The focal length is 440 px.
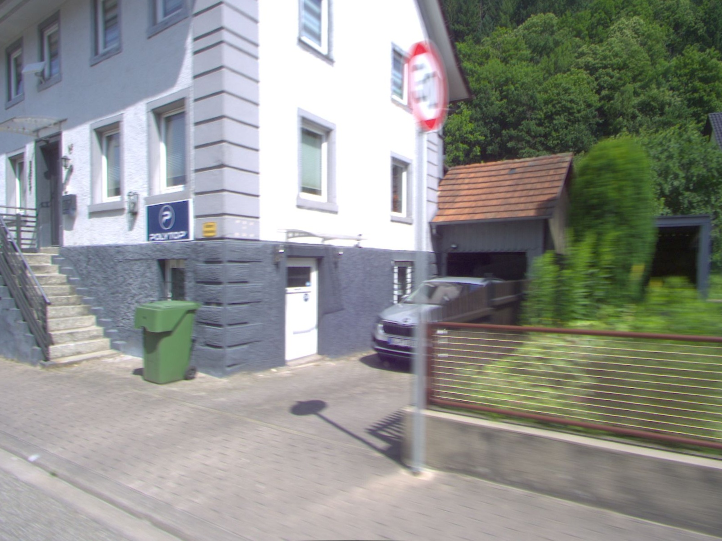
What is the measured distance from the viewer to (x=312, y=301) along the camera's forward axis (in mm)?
8309

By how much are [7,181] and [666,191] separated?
26003mm

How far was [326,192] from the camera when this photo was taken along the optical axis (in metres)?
8.62

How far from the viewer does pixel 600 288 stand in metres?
4.55

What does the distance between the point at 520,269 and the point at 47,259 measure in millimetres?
14285

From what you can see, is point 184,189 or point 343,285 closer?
point 184,189

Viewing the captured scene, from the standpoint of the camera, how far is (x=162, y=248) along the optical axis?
7.12 metres

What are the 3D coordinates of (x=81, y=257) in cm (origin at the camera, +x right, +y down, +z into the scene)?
(-551, -25, 861)

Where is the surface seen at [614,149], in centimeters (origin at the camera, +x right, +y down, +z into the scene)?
(263, -120, 468)

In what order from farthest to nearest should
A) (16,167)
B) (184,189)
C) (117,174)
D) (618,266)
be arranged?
(16,167) > (117,174) > (184,189) > (618,266)

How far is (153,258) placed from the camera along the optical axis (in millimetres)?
7255

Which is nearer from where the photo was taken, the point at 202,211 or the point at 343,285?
the point at 202,211

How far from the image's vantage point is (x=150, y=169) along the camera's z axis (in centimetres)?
740

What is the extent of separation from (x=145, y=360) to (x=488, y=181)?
1037 centimetres

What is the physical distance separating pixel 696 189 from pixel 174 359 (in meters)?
25.4

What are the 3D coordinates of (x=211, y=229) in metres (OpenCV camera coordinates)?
(-2.23, -0.58, 6.55)

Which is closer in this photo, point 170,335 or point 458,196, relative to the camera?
point 170,335

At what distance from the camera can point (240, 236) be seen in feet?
21.8

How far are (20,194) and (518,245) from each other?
12.6m

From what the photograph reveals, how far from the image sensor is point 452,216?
1216 cm

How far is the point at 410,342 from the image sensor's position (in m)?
7.17

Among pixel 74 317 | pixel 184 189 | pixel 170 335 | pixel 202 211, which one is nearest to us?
pixel 170 335

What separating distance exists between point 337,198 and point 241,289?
2965mm
